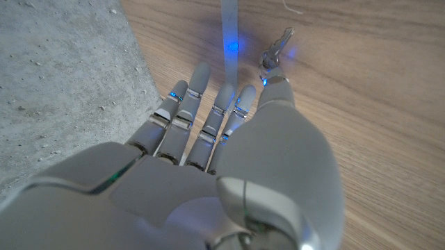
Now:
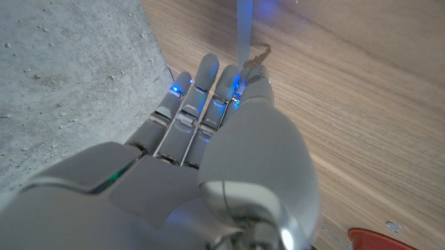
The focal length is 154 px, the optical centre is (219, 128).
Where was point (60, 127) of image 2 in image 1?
[39, 160]
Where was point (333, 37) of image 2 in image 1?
[314, 73]
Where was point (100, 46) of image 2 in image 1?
[93, 78]
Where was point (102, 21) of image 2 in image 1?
[97, 56]
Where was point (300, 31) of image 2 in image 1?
[282, 67]
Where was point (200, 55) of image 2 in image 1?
hidden
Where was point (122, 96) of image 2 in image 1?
[112, 126]
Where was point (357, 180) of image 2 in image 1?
[357, 215]
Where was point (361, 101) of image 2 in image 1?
[348, 133]
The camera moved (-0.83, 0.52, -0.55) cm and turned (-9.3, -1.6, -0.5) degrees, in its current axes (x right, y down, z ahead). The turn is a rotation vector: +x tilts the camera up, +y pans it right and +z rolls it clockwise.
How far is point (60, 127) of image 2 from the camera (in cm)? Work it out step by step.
Same point in image 1: (39, 160)
Lens distortion: small
With the camera's turn undone = (39, 160) rotated by (9.3, 1.6, 0.5) degrees = (52, 133)
Disparity in x = 52 - 60 = -8 px, too small to triangulate
Estimated depth ≈ 27.3 cm
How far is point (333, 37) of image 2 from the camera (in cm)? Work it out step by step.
Same point in image 1: (314, 73)
Lens distortion: small, but non-square pixels can throw off triangulation
Estimated depth ≈ 12.3 cm
